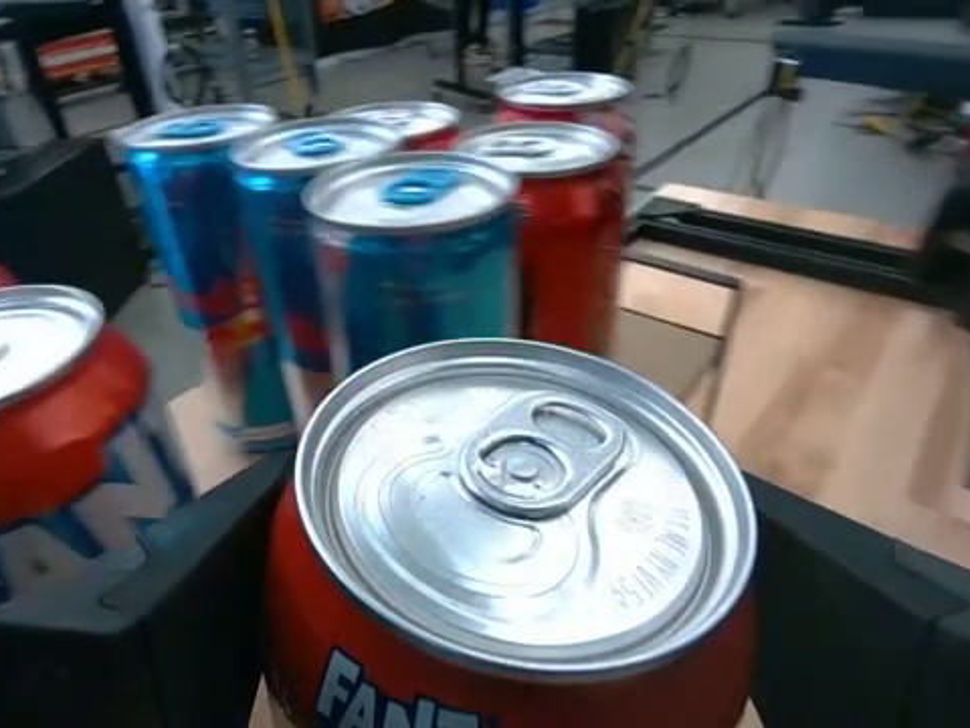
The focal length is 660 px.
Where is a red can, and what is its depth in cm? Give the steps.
Pixel: (518, 547)
Edge pixels: (273, 533), (756, 533)
Size in the image = 756 - 273 = 483 px
True size: about 5.8 cm
Distance from the camera = focal length * true size / size in the image = 660 * 5.8 / 483 = 7.9 cm
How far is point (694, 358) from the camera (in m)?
0.323
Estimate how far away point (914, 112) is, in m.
3.650
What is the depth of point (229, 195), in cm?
21.4
